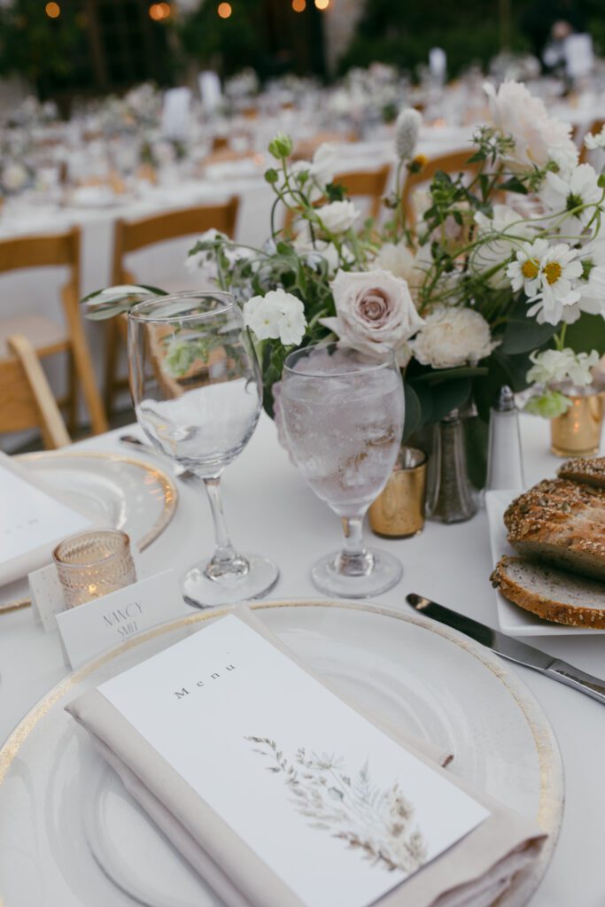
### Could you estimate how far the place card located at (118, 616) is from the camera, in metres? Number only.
0.857

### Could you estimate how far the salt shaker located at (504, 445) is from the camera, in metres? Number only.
0.982

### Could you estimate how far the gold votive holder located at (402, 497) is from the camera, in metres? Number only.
0.964

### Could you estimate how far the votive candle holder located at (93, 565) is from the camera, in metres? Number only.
0.875

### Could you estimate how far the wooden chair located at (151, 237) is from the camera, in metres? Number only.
2.517

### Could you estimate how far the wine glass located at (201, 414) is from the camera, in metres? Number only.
0.901

